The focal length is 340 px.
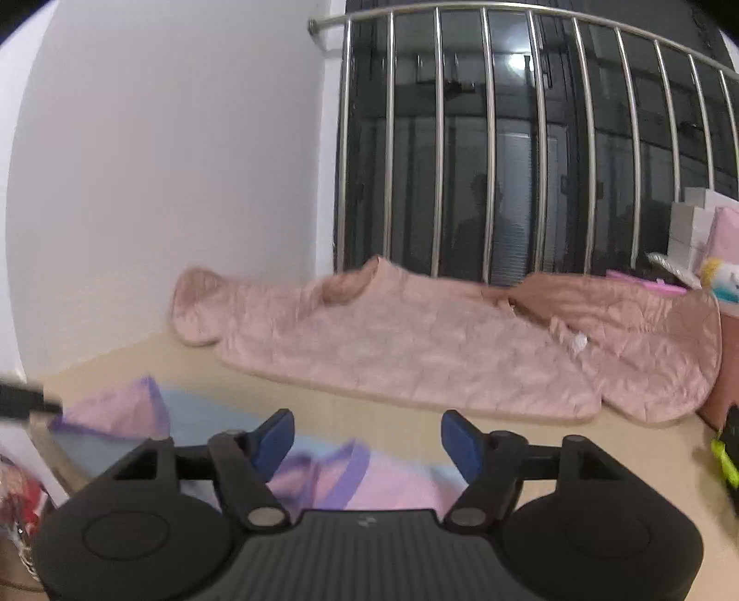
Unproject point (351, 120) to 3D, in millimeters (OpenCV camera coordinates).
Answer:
(-53, -623, 864)

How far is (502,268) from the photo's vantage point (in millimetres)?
855

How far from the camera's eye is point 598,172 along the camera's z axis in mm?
663

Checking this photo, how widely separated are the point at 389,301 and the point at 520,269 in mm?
369

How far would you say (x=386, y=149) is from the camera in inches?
32.11

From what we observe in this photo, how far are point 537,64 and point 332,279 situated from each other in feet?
2.756

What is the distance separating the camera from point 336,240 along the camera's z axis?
1.045 m

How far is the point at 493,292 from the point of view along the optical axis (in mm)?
789

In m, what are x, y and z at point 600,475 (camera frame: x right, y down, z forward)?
(0.055, 0.034, 0.064)

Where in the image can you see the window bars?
(541, 149)

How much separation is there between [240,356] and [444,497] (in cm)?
33.1

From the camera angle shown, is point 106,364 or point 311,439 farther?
point 106,364

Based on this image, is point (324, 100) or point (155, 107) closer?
point (155, 107)

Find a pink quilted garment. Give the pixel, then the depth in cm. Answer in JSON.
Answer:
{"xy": [416, 343], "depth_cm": 51.8}

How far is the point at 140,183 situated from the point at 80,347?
297 mm

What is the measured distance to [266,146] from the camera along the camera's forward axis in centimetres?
75.9

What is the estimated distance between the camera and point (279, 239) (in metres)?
0.893

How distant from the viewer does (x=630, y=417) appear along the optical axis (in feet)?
0.989
